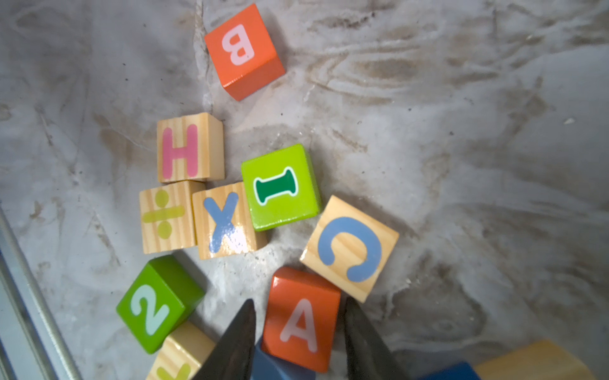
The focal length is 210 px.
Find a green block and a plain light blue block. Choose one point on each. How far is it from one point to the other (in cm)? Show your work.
Green block: at (163, 296), depth ≈ 10.0 cm
Plain light blue block: at (269, 364), depth ≈ 8.8 cm
Gap across the image ≈ 5.5 cm
Depth gap = 10.0 − 8.8 = 1.2 cm
Straight-line distance = √(gap across the image² + depth gap²) = √(5.5² + 1.2²) = 5.6 cm
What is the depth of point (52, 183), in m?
0.140
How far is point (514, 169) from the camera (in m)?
0.088
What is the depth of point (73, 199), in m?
0.135
